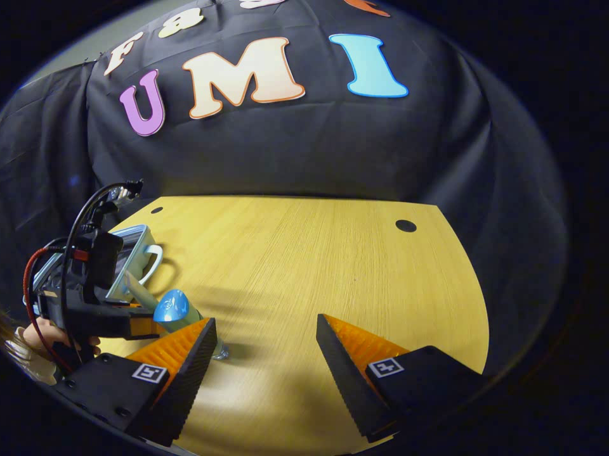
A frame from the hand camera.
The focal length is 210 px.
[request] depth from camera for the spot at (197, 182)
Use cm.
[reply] Roughly 68.4 centimetres
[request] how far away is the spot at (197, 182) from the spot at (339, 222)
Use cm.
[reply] Roughly 54.5 centimetres
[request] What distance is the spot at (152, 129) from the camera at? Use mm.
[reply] Roughly 538 millimetres
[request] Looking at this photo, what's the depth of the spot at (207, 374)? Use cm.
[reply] Roughly 19.3 centimetres
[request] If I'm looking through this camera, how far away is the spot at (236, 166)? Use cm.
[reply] Roughly 62.5 centimetres
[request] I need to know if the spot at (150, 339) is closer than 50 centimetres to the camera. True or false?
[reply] True
